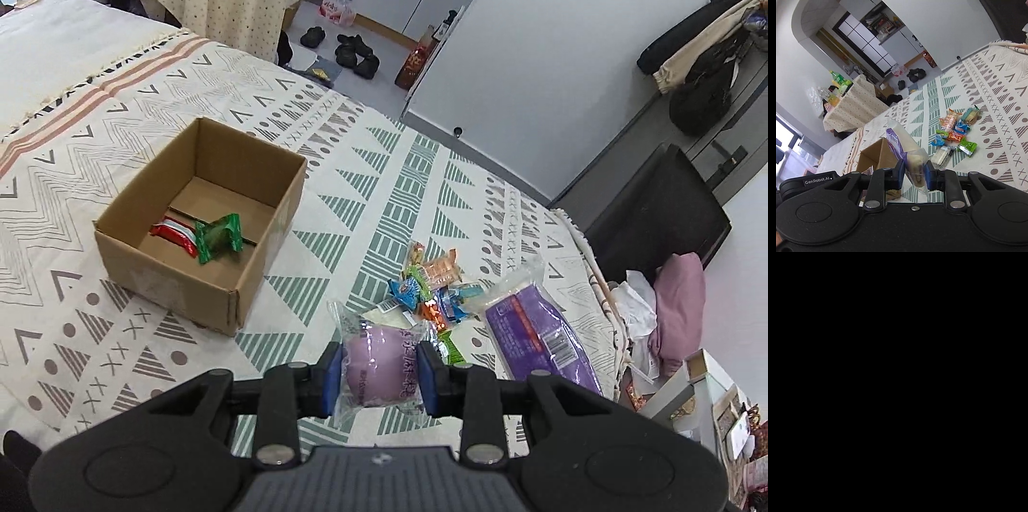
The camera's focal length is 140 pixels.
Query: Would you say the dotted cloth near <853, 109> lies more than 2 metres from where the camera is? Return a boolean.
Result: false
Query: distance camera the point at <943, 95>
Give it in meters. Digits only.
Result: 0.584
Query: What's nearer the camera in this picture, the point at <971, 146> or the point at <933, 56>?
Result: point at <971, 146>
Query: I'd like to know which is nearer the camera: the point at <801, 163> or the point at <980, 67>.
Result: point at <980, 67>
Query: Depth estimate for the point at <942, 35>, please. Give it in meters. Digits only.
Result: 1.296
Query: depth from camera for the point at <892, 61>
Give it in meters. Digits only.
Result: 3.187
Query: How far is the point at <971, 146> away from the point at <942, 35> in meters? Digits only.
Result: 1.437
